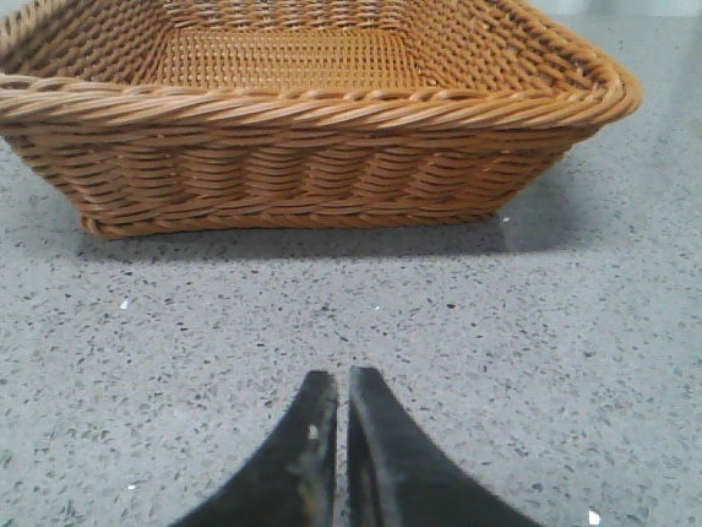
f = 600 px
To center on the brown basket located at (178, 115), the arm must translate left.
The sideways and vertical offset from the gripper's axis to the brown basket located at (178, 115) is 4.6 centimetres left and 5.2 centimetres up.
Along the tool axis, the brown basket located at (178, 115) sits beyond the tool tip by 8.6 centimetres.
